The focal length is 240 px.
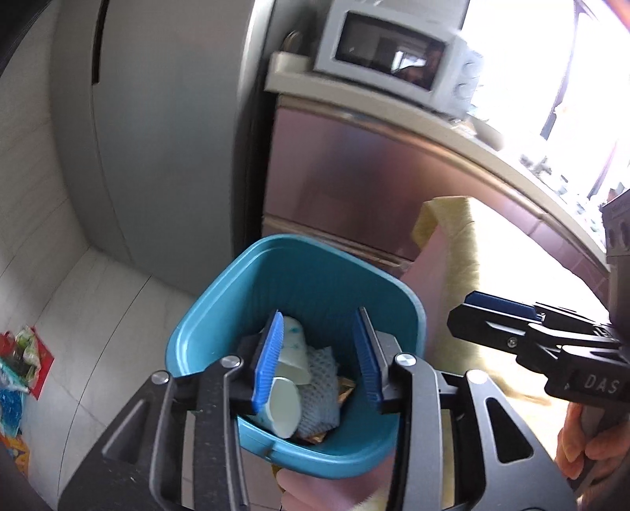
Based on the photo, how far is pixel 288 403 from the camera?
0.732 feet

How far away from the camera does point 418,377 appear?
0.07 meters

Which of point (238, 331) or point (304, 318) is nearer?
point (238, 331)

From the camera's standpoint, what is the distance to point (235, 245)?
62.4cm

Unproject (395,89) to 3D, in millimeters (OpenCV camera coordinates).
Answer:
(204, -434, 506)

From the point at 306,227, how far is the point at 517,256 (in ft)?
1.64

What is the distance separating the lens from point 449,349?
0.549ft

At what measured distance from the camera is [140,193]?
540mm

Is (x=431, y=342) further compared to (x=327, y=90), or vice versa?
(x=327, y=90)

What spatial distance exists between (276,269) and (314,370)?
0.14 meters

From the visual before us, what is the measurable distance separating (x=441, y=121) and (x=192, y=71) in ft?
1.71

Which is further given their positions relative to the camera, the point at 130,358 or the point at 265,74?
the point at 130,358

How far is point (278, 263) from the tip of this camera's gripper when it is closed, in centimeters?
14.4

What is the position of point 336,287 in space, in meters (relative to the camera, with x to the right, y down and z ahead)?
(0.021, 0.038, 0.273)

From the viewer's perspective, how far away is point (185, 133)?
407 mm

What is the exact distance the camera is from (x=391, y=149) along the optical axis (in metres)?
0.45

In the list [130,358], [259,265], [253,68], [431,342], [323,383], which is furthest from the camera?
[130,358]

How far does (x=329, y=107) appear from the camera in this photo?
41.7 centimetres

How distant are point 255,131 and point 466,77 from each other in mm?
579

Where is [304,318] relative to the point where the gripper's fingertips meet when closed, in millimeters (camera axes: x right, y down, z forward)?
(-18, 53, 187)

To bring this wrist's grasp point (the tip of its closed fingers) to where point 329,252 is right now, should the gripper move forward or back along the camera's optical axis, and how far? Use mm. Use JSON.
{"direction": "forward", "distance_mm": 122}

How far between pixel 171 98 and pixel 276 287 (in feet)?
1.45

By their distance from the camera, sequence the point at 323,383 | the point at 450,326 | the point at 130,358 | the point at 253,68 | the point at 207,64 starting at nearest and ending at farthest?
the point at 450,326, the point at 323,383, the point at 207,64, the point at 253,68, the point at 130,358

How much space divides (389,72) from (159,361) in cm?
114.0

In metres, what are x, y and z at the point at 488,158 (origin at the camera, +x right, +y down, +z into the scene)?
(0.369, -0.205, 0.396)

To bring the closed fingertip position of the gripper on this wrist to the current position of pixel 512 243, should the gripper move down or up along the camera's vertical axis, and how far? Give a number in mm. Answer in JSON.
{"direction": "up", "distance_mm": 51}

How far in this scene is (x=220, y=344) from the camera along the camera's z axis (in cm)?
22.8
